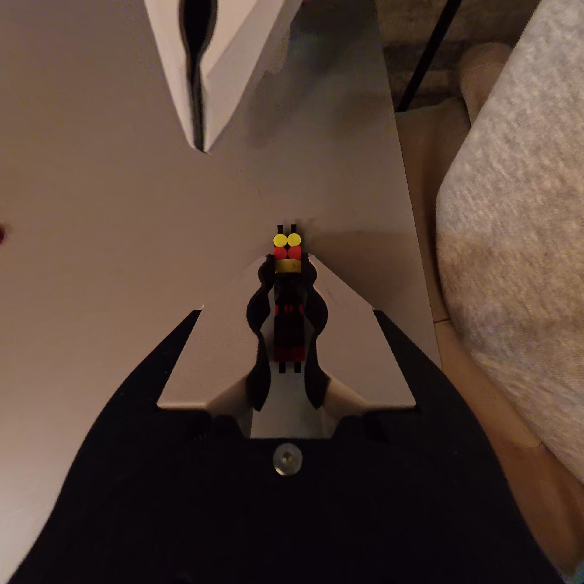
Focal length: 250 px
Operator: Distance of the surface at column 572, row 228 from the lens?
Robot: 11.2 cm
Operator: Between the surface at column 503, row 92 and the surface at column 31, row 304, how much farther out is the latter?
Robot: 2.8 cm
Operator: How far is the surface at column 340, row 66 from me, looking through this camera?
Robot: 17.5 cm
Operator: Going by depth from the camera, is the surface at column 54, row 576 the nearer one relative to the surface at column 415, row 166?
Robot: Yes
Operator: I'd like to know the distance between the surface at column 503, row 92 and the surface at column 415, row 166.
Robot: 5.4 cm
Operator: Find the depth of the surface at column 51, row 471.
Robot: 13.3 cm
